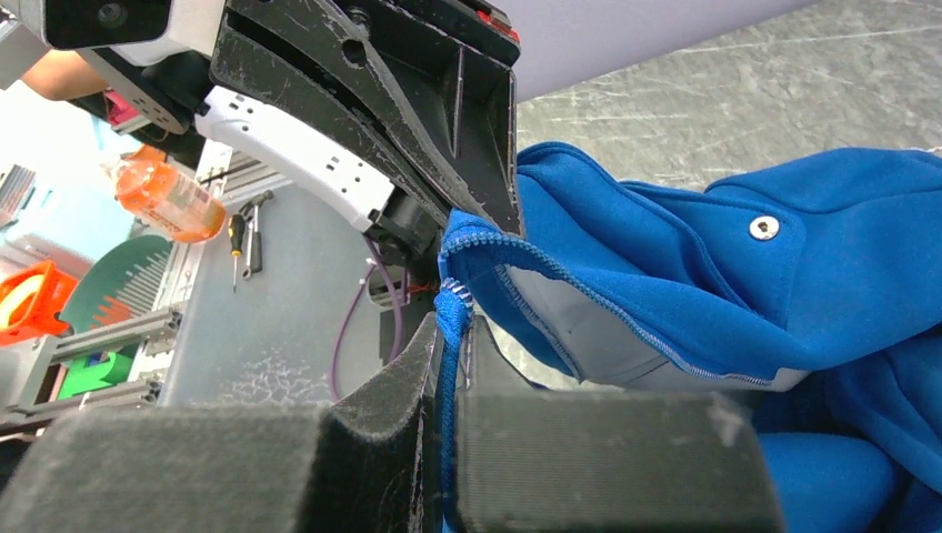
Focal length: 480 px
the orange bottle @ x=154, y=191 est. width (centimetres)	10
